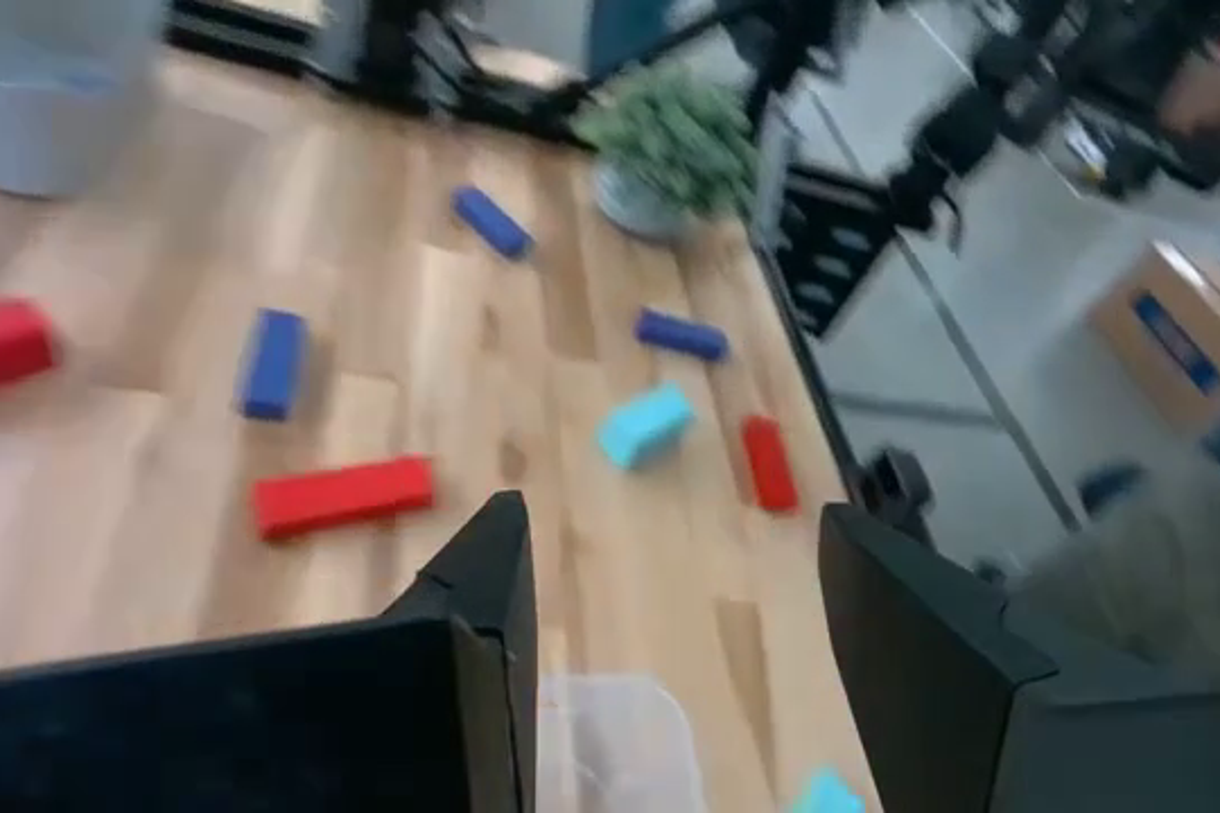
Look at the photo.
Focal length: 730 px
Prompt: How far is the teal block at [649, 421] located from the small purple-blue rectangular block at [690, 337]?
[A] 0.12 m [B] 0.27 m
Response: A

Prompt: How long does the teal block at [649, 421] measure from end to end?
[A] 0.04 m [B] 0.07 m
Response: B

Prompt: Before I do anything, I need to know how wide the teal block at [649, 421] is. Round it.
Response: 0.04 m.

Prompt: Depth of the teal block at [649, 421] from the viewer?
[A] 0.49 m [B] 0.32 m
Response: A

